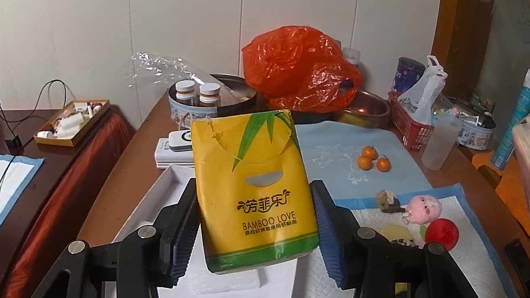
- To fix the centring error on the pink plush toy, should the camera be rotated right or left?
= right
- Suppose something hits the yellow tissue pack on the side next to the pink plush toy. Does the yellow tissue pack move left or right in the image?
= left
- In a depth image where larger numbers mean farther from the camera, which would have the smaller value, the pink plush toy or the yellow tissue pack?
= the yellow tissue pack
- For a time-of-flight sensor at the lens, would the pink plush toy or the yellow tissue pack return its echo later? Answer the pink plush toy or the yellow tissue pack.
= the pink plush toy
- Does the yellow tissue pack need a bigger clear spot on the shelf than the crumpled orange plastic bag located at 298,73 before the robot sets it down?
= no
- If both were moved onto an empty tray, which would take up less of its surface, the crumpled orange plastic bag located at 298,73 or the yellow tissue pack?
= the yellow tissue pack
